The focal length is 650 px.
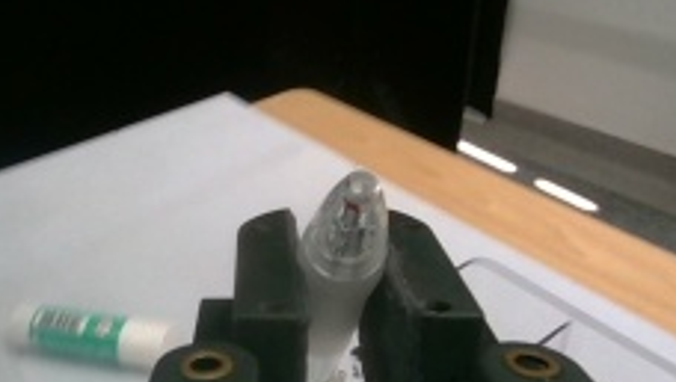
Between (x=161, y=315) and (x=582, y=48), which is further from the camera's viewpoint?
(x=582, y=48)

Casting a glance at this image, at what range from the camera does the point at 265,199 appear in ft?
1.612

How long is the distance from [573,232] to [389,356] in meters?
0.432

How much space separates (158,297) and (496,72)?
168.8 cm

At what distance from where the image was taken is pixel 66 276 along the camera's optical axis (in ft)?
1.357

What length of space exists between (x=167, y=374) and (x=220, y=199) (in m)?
0.433

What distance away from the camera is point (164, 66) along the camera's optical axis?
1.135 meters

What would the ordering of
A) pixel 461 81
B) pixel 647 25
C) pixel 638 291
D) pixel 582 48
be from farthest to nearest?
pixel 582 48 > pixel 647 25 > pixel 461 81 > pixel 638 291

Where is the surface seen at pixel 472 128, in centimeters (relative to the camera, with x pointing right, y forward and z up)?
(39.9, 201.3, 18.5)

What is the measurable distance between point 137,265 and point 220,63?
0.866 meters

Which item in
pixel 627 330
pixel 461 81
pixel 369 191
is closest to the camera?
pixel 369 191

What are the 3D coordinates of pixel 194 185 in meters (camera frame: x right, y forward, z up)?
(-0.117, 0.512, 0.005)

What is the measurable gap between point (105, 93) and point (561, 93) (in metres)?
1.250

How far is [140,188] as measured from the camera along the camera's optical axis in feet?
1.670

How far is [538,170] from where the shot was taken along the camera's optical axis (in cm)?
181.1

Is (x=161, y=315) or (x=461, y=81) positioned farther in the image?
(x=461, y=81)

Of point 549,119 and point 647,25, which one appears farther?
point 549,119

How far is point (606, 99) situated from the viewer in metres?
1.736

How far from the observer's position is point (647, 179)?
5.638ft

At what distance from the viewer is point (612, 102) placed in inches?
68.10

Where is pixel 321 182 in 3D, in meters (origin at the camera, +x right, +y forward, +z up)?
(-0.014, 0.513, 0.007)

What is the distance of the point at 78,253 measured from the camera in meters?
0.437

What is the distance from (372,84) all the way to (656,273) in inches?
46.58
